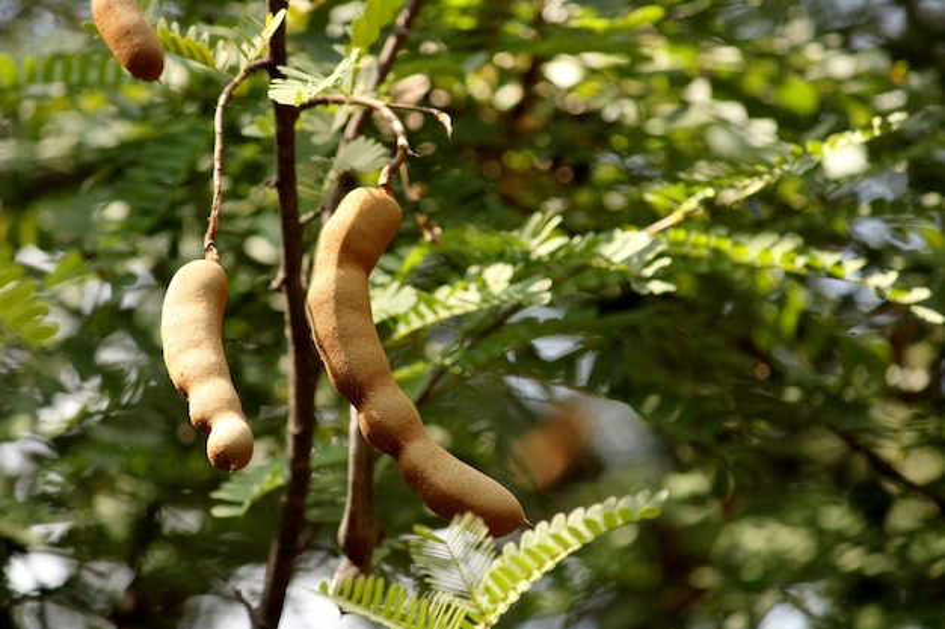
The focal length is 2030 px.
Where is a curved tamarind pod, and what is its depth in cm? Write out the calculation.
Location: (373, 367)
Edge pixels: (325, 225), (494, 536)
Apparent span = √((494 - 325)² + (536 - 225)²) = 354 px
Real span ≈ 10.8 cm
Distance = focal length · real span / apparent span = 2030 · 10.8 / 354 = 61.9 cm
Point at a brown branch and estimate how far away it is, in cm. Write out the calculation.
Location: (219, 148)
Edge pixels: (207, 258), (246, 64)
Apparent span = √((246 - 207)² + (258 - 64)²) = 198 px
Real span ≈ 6.5 cm
Distance = focal length · real span / apparent span = 2030 · 6.5 / 198 = 66.6 cm
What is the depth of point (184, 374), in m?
0.61
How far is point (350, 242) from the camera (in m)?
0.64
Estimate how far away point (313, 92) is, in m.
0.66
